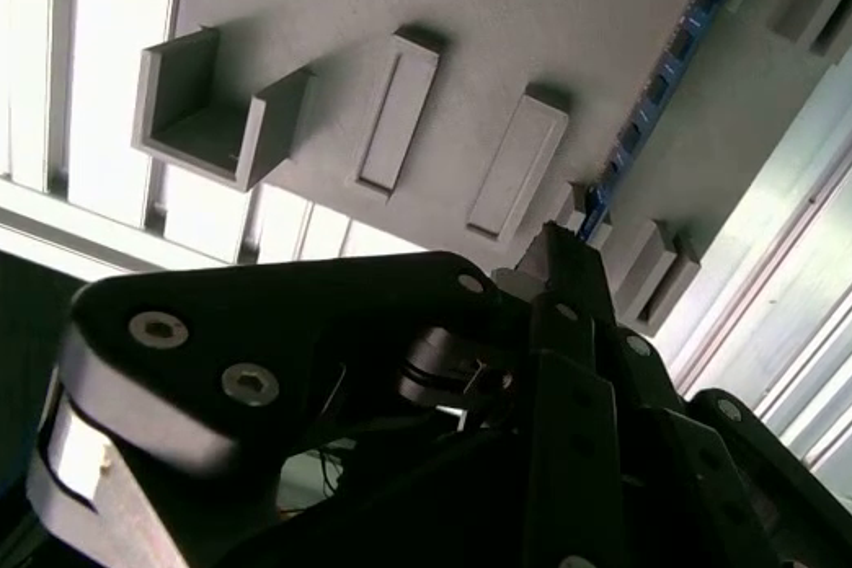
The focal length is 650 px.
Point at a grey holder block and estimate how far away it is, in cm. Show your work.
Pixel: (227, 144)
Edges: (140, 77), (293, 134)
Size in pixels = sqrt((293 - 140)^2 + (134 - 77)^2) = 163 px
Real size: about 5.0 cm
Depth = focal length * real size / size in pixels = 650 * 5.0 / 163 = 19.9 cm
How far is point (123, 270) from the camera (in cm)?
28.0
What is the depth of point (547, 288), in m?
0.131
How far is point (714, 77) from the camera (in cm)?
21.8
